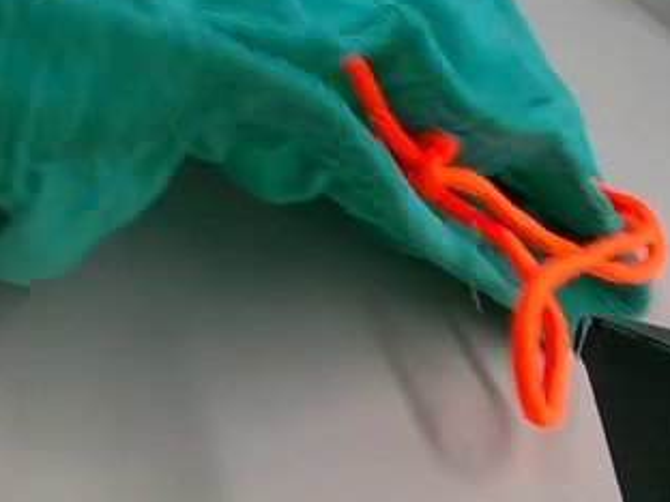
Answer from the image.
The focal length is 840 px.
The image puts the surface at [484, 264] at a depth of 8 inches.
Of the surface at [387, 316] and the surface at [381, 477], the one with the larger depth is the surface at [387, 316].
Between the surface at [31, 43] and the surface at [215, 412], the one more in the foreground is the surface at [31, 43].
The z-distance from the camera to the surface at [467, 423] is 8 inches.
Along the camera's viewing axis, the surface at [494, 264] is 8 inches out.
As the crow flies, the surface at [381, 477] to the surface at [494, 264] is 2 inches.
